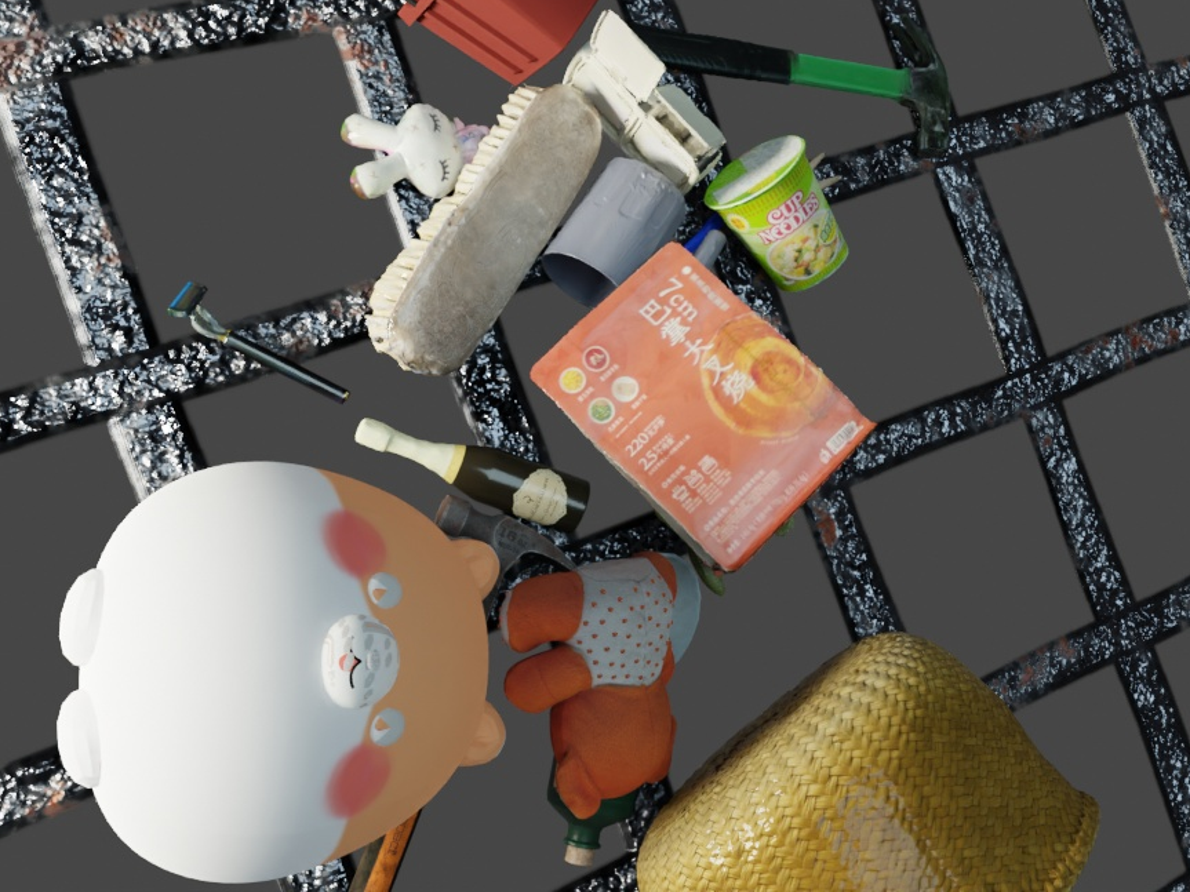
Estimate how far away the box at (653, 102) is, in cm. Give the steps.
Edge pixels: (582, 47), (701, 177)
Real span ≈ 14.2 cm
Span in pixels = √((701 − 582)² + (177 − 47)²) = 176 px
Focal length ≈ 1270 px
Distance = focal length × real span / span in pixels = 1270 × 14.2 / 176 = 102.5 cm
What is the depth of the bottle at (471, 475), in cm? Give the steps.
Edge pixels: (355, 429), (585, 511)
Real span ≈ 19.1 cm
Span in pixels = √((585 − 355)² + (511 − 429)²) = 244 px
Distance = focal length × real span / span in pixels = 1270 × 19.1 / 244 = 99.4 cm
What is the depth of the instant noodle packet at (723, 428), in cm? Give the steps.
Edge pixels: (601, 301), (804, 503)
Real span ≈ 22.1 cm
Span in pixels = √((804 − 601)² + (503 − 301)²) = 286 px
Distance = focal length × real span / span in pixels = 1270 × 22.1 / 286 = 98.1 cm
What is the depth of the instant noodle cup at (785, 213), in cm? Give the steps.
Edge pixels: (742, 154), (829, 276)
Real span ≈ 12.9 cm
Span in pixels = √((829 − 742)² + (276 − 154)²) = 150 px
Distance = focal length × real span / span in pixels = 1270 × 12.9 / 150 = 109.2 cm
